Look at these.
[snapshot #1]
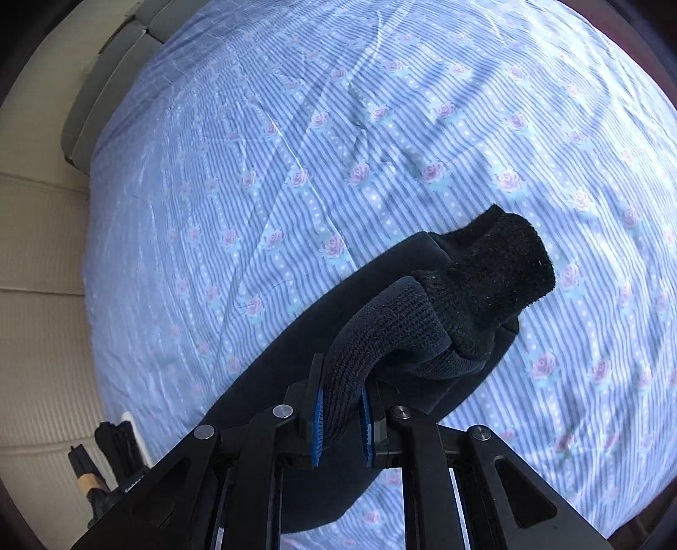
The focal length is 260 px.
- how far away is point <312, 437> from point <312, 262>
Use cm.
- roughly 18 centimeters
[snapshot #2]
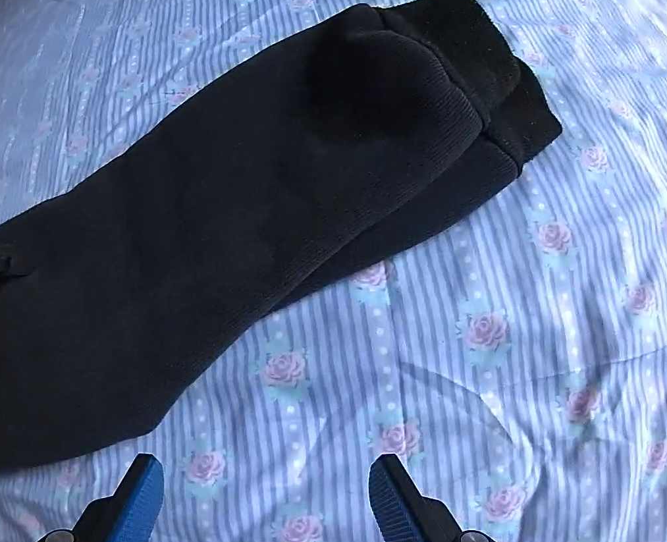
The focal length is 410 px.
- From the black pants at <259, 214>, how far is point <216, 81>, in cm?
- roughly 9 centimeters
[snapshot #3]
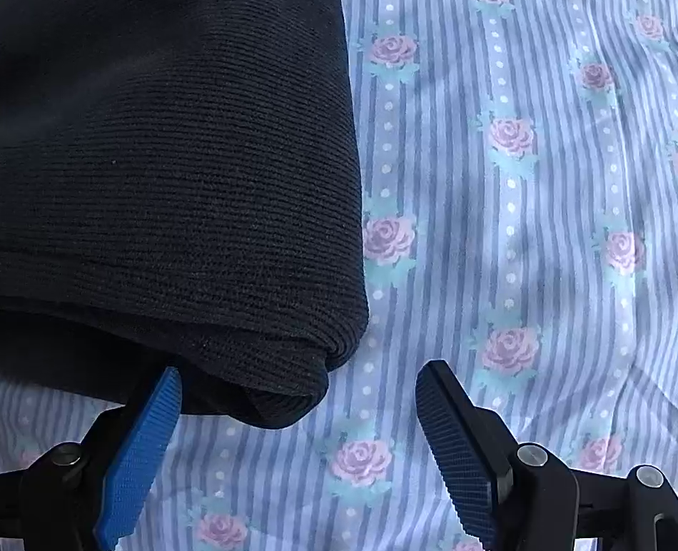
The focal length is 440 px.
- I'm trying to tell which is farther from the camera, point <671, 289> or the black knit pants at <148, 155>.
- point <671, 289>
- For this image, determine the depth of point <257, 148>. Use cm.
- roughly 10 centimeters
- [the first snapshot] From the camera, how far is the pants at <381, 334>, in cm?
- roughly 9 centimeters
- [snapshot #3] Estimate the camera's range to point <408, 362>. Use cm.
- roughly 16 centimeters
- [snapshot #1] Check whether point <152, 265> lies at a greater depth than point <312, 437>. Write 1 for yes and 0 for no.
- 1
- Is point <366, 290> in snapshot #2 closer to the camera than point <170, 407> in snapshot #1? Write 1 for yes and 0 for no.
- 1
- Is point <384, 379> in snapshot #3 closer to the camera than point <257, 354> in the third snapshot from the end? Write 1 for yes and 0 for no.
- 1
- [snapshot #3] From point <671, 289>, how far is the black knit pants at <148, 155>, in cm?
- roughly 20 centimeters
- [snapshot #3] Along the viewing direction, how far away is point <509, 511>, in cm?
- roughly 7 centimeters
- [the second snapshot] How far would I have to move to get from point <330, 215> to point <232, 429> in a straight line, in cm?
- roughly 12 centimeters
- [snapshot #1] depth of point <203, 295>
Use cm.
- roughly 28 centimeters
